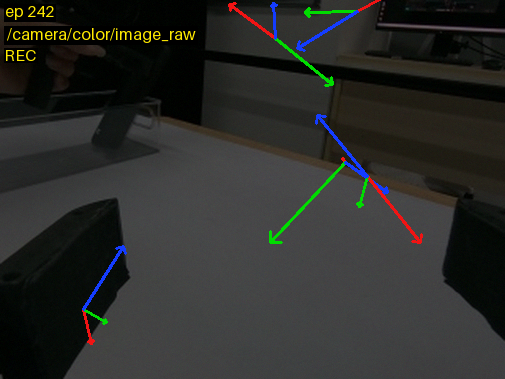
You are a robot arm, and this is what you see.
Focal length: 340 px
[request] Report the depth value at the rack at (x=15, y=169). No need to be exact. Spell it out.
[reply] thirty-six centimetres
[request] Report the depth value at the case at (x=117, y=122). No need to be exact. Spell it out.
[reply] forty-four centimetres
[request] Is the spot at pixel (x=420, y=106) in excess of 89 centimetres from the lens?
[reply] yes
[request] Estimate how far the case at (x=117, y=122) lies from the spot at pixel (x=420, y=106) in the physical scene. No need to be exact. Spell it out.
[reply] one hundred twenty-five centimetres
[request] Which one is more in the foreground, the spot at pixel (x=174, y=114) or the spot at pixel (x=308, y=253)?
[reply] the spot at pixel (x=308, y=253)
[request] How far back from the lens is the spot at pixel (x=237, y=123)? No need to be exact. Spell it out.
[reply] one hundred eighty-four centimetres
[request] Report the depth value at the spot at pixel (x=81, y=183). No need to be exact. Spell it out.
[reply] thirty-nine centimetres
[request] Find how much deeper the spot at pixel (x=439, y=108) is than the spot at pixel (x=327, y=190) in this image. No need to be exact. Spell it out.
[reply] eighty-eight centimetres
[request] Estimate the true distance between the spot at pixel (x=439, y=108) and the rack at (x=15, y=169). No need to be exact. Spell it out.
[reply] one hundred thirty-eight centimetres
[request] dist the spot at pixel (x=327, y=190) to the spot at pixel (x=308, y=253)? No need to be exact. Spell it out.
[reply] fifteen centimetres
